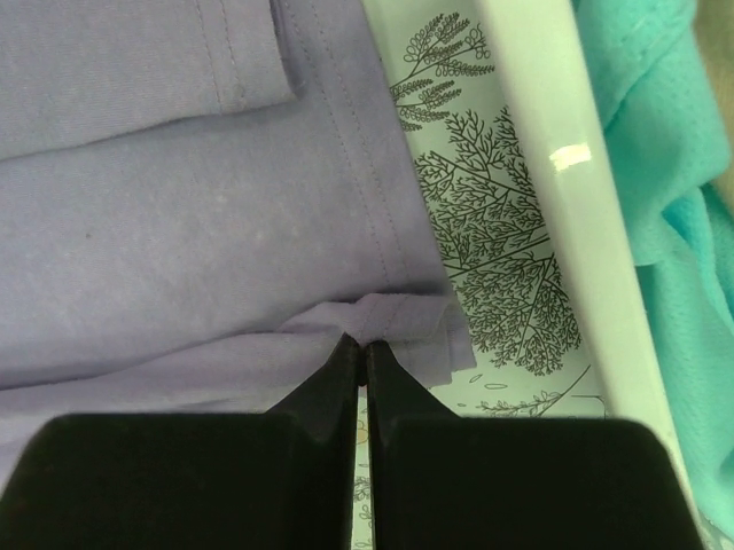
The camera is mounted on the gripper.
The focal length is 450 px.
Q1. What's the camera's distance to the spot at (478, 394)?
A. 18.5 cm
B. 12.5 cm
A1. A

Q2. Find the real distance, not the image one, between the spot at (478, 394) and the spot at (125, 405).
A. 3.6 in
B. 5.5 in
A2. B

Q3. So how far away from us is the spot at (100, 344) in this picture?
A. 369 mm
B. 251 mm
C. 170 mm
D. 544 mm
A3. C

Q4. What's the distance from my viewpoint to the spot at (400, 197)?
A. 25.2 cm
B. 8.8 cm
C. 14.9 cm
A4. C

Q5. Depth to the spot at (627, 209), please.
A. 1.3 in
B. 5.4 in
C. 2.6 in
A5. C

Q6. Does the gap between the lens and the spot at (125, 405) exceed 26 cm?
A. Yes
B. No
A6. B

